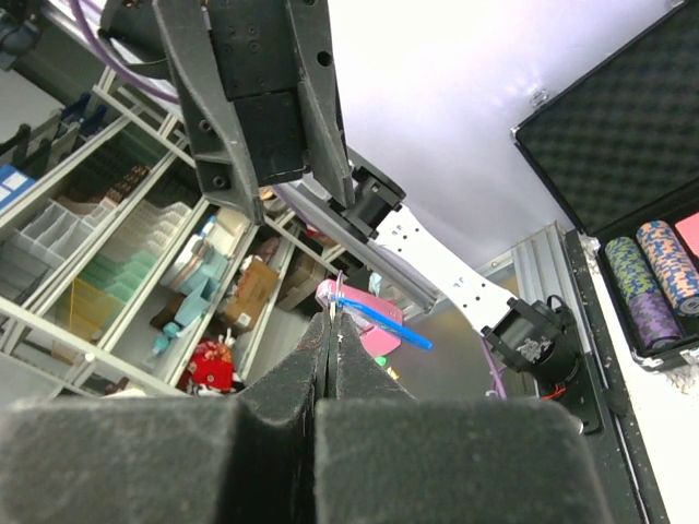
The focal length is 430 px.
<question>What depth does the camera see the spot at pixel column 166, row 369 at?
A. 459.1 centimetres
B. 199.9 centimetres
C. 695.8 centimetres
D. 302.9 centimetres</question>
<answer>B. 199.9 centimetres</answer>
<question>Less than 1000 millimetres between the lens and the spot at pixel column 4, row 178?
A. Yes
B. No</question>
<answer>B. No</answer>
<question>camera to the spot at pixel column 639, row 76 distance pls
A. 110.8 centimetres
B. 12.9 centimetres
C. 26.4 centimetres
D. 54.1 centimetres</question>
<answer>D. 54.1 centimetres</answer>
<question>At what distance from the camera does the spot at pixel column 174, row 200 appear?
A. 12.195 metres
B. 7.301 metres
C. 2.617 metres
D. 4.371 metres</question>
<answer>C. 2.617 metres</answer>
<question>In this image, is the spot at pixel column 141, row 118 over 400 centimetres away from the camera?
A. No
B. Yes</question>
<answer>A. No</answer>
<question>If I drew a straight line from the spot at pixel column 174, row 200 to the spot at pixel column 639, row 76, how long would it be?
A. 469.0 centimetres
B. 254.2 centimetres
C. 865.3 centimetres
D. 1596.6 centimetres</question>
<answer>B. 254.2 centimetres</answer>
